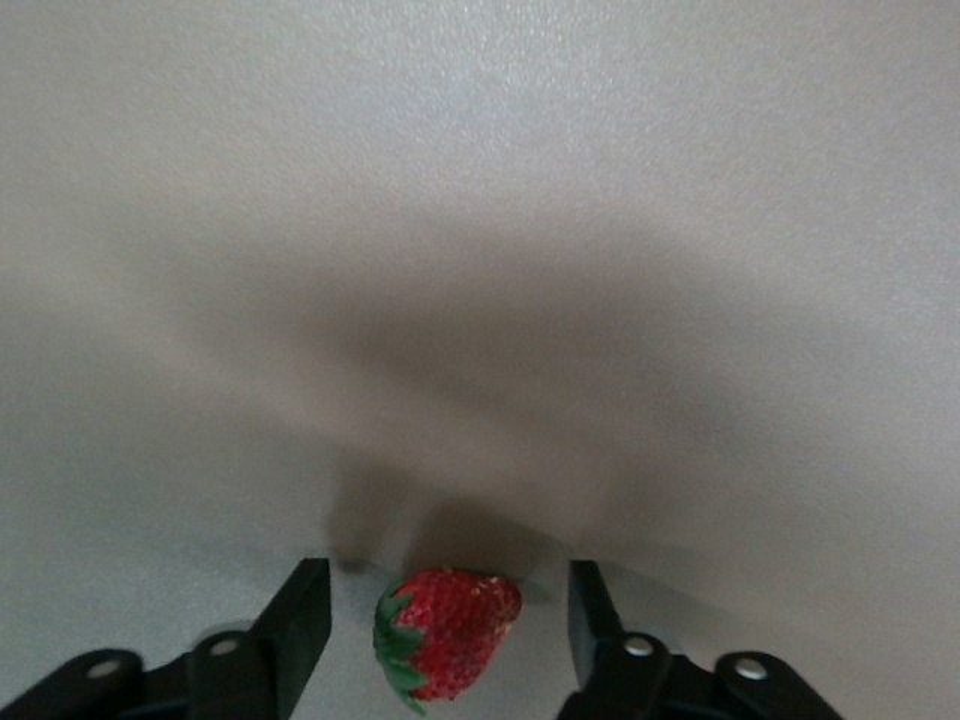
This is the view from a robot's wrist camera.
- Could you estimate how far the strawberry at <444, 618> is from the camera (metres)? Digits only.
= 0.133
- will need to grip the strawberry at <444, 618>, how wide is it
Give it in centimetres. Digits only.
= 3.0
